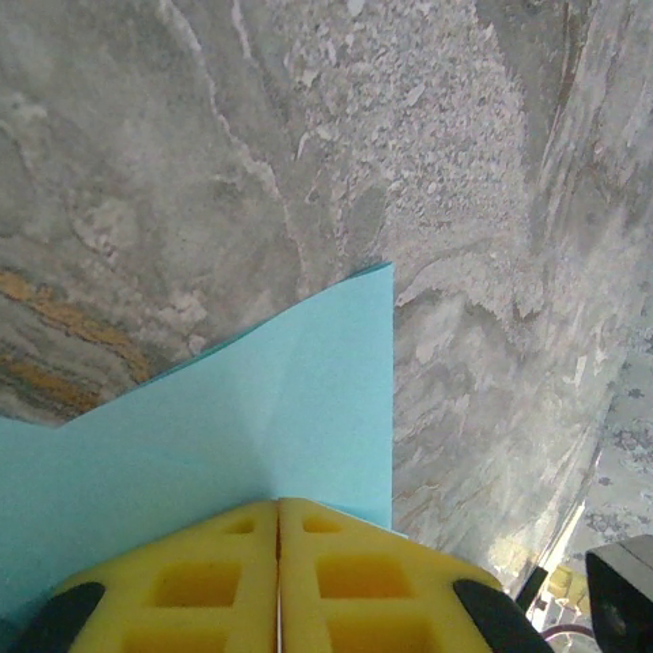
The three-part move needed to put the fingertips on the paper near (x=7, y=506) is 0.028 metres left, 0.031 metres up and 0.027 metres back.
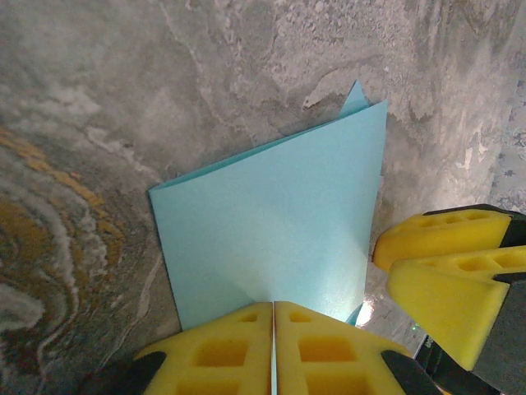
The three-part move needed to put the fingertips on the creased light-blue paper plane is 0.001 metres left, 0.029 metres up and 0.005 metres forward.
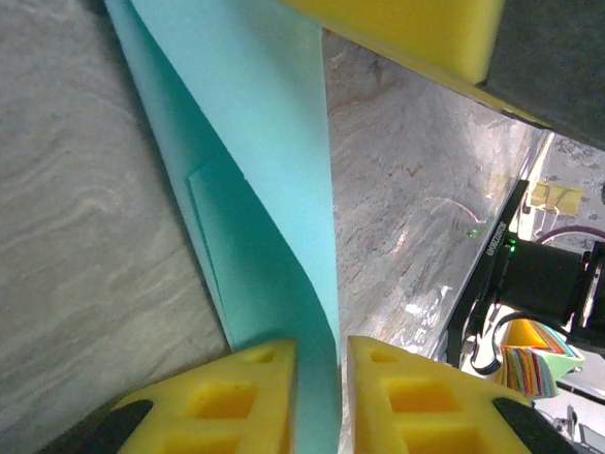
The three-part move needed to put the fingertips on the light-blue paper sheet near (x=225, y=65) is 0.015 metres left, 0.064 metres up and 0.001 metres back.
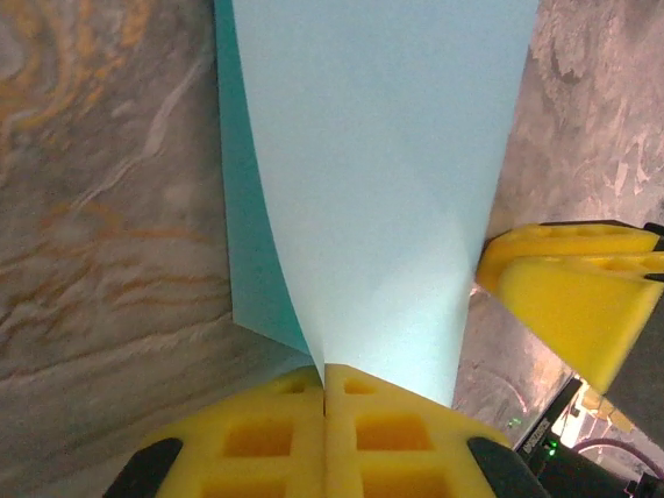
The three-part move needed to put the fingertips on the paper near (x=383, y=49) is 0.012 metres right, 0.063 metres up and 0.026 metres forward.
